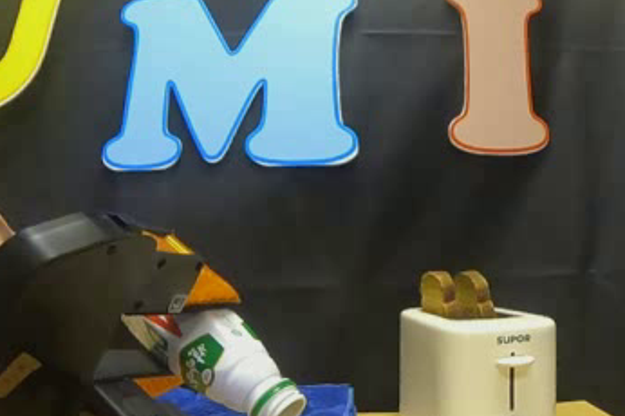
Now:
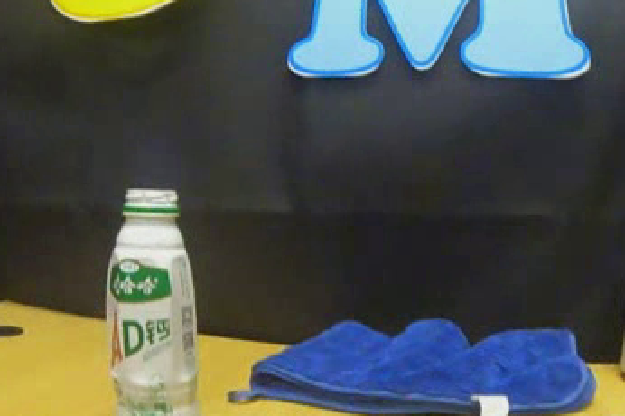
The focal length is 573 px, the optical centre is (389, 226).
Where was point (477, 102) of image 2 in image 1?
[262, 187]
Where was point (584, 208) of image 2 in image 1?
[359, 277]
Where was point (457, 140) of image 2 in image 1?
[246, 221]
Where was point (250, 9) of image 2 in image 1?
[76, 104]
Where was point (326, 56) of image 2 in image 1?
[132, 153]
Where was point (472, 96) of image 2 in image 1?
[257, 182]
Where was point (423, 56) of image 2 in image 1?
[213, 151]
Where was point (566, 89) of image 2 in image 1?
[341, 172]
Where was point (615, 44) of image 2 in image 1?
[391, 125]
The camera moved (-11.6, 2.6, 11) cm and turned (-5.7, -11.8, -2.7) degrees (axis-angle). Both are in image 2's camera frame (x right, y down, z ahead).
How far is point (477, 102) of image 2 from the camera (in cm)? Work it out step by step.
In image 1: (262, 187)
Lens distortion: too large to triangulate
Depth by eye ~ 66.2 cm
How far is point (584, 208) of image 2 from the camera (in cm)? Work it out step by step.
In image 1: (359, 277)
Lens distortion: too large to triangulate
Depth by eye ~ 65.5 cm
